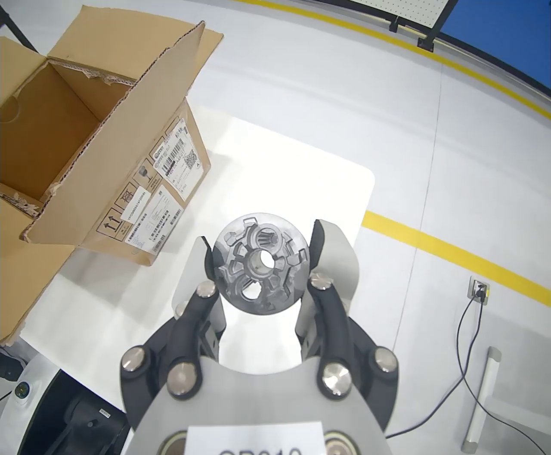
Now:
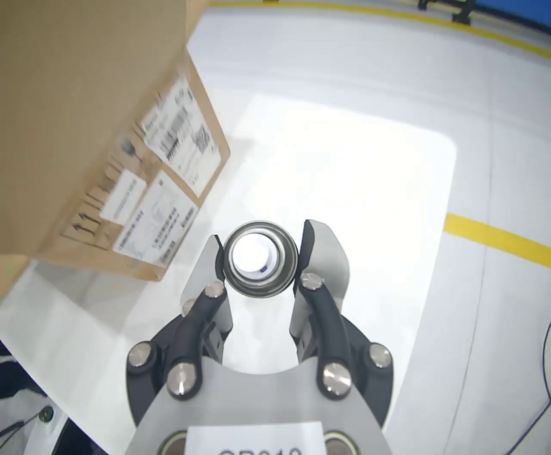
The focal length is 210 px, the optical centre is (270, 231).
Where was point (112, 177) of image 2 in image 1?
[131, 191]
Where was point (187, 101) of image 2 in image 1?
[183, 134]
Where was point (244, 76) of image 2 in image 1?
[223, 73]
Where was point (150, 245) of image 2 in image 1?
[148, 238]
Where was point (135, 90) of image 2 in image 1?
[152, 134]
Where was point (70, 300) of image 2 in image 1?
[68, 281]
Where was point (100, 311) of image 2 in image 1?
[98, 289]
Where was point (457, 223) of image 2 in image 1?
[395, 227]
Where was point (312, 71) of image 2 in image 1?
[288, 78]
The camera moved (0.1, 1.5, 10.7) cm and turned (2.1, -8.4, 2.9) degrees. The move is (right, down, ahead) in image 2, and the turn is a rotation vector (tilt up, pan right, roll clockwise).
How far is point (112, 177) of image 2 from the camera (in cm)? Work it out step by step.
In image 1: (131, 191)
Lens distortion: small
Without the rotation = (131, 191) rotated by (-2.1, 8.4, -2.9) degrees = (171, 208)
Parallax in x = 171 − 112 = 59 px
Pixels from centre = 171 − 270 = -99 px
Depth = (focal length × move right − pixels from centre × move ahead) ÷ parallax = (210 × 0.1 − (-99) × 10.7) ÷ 59 = (21 − (-1059.3)) ÷ 59 = 1080.3 ÷ 59 = 18.3 cm
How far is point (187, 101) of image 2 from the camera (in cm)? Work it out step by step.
In image 1: (183, 134)
Lens distortion: too large to triangulate
Depth by eye ≈ 22.5 cm
